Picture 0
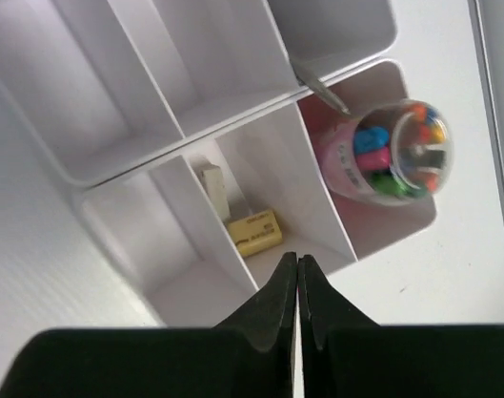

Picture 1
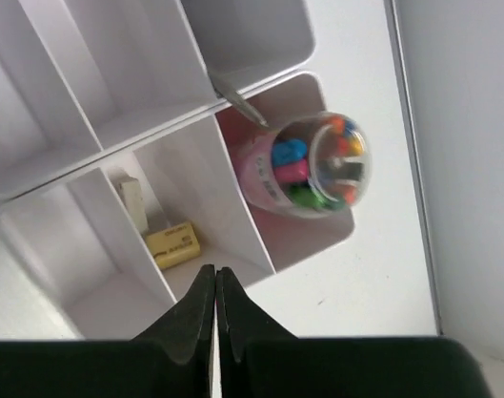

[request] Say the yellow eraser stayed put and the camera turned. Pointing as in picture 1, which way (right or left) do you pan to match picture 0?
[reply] left
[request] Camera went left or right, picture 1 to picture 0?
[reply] left
